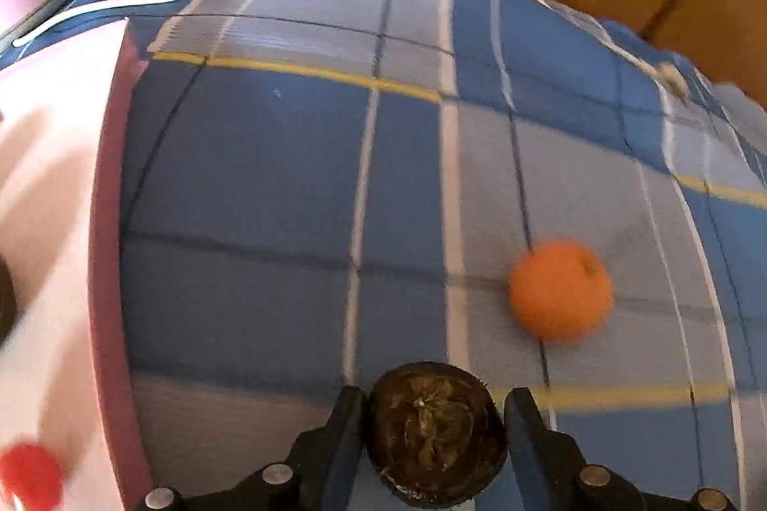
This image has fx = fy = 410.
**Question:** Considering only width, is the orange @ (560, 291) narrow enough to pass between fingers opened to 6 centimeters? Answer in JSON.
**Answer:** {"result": true}

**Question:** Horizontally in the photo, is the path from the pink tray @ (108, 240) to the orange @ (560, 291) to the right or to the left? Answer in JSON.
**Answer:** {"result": "right"}

